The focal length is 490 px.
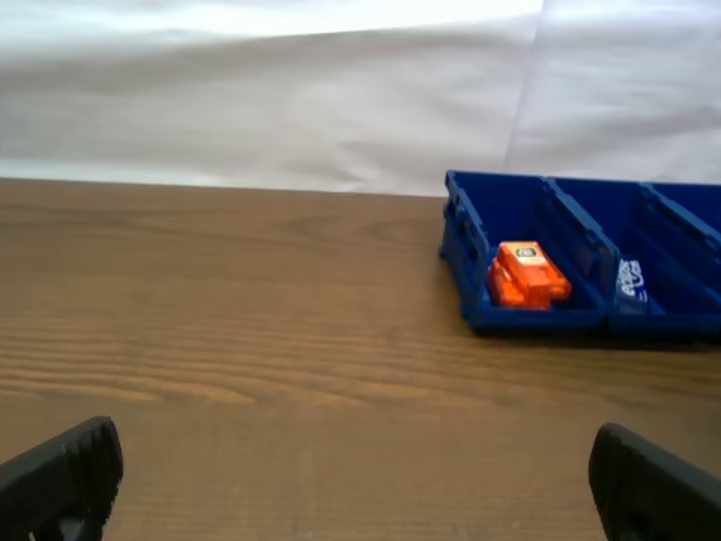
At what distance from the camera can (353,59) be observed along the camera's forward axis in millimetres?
516

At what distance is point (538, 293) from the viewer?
38.2cm

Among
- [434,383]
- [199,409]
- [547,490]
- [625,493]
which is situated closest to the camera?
[625,493]

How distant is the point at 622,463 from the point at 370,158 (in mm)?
519

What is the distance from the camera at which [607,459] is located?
87 millimetres

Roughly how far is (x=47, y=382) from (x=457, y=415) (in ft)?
0.897

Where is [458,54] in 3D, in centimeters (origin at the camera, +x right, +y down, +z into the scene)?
(10.4, -22.8, 51.8)

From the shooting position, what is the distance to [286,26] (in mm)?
497

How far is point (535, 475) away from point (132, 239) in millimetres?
410

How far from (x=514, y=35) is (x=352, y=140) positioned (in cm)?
20.2

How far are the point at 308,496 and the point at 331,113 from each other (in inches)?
16.16

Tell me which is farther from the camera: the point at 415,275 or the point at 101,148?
the point at 101,148

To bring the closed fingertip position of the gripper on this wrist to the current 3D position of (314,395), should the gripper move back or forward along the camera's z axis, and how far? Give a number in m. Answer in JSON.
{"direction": "forward", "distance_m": 0.229}

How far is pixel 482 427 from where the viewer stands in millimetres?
314

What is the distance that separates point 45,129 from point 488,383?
0.549 m

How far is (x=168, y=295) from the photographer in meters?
0.406

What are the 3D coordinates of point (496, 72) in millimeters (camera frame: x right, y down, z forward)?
(146, -213, 529)

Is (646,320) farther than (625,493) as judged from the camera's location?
Yes

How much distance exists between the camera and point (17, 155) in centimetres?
55.8

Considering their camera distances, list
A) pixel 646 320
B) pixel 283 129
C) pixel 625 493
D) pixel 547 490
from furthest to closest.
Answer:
pixel 283 129 → pixel 646 320 → pixel 547 490 → pixel 625 493

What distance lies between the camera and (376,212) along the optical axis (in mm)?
567

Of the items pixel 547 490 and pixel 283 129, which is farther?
pixel 283 129

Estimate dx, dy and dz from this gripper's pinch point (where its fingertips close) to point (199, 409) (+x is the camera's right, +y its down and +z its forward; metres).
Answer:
(-0.101, 0.053, 0.212)

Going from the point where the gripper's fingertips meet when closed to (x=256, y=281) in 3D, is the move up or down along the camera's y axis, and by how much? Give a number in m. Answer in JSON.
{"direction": "up", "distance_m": 0.026}

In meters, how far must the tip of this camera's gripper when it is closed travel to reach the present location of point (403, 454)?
0.212

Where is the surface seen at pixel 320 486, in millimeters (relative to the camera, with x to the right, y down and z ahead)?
(-22, 121, 271)

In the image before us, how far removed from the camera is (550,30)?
1.677 ft
